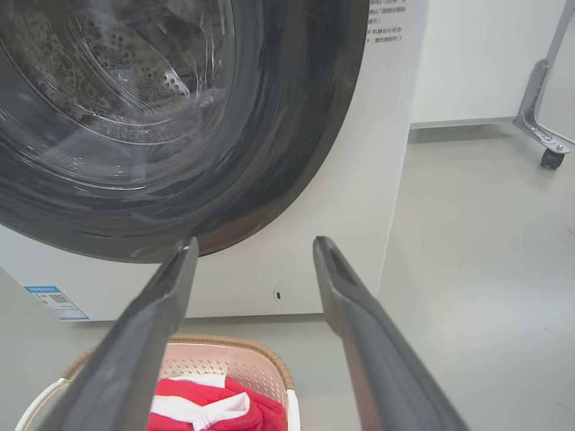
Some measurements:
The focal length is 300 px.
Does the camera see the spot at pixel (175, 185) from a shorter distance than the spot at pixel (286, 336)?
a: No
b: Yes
b: Yes
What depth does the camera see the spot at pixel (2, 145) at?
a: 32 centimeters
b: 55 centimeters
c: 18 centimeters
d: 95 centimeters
a: 32 centimeters
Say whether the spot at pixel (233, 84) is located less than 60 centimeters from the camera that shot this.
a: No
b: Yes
b: Yes
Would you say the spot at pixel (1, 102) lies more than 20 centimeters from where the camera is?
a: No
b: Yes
b: Yes
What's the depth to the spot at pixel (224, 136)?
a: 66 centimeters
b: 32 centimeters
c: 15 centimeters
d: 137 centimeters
b: 32 centimeters
